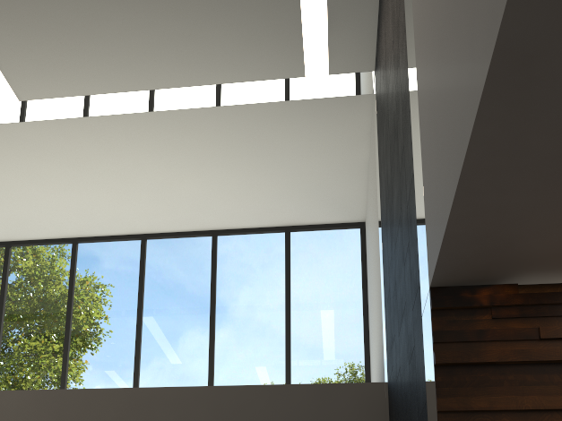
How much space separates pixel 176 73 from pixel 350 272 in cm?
323

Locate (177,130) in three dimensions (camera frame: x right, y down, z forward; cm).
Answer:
(-99, -74, 765)

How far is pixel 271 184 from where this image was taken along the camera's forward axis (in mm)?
8511

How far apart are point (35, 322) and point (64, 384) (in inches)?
36.2

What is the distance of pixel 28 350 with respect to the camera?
8.82 m

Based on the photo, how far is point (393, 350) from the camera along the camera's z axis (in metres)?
5.05

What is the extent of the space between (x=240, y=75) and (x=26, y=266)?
4046mm

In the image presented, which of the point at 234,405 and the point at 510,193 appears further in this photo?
the point at 234,405

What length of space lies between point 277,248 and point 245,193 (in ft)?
2.92

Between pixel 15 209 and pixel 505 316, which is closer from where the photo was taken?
pixel 505 316

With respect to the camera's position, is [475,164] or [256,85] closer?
[475,164]

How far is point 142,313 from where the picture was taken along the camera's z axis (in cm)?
894

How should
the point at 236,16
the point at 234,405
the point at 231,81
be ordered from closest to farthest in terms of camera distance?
1. the point at 234,405
2. the point at 236,16
3. the point at 231,81

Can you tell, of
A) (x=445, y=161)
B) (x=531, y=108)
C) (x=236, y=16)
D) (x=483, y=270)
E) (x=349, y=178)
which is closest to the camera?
(x=531, y=108)

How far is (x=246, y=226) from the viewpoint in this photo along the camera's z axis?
9.30 m

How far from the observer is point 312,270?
29.7 ft

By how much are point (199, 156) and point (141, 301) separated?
2.01m

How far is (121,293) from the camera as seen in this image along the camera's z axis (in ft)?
29.8

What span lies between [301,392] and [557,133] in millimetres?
4076

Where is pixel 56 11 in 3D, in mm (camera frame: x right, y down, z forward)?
(-1736, -1500, 6294)

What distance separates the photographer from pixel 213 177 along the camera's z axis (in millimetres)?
8377

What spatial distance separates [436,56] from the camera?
118 inches

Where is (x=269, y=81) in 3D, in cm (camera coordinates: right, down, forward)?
(-11, -107, 708)
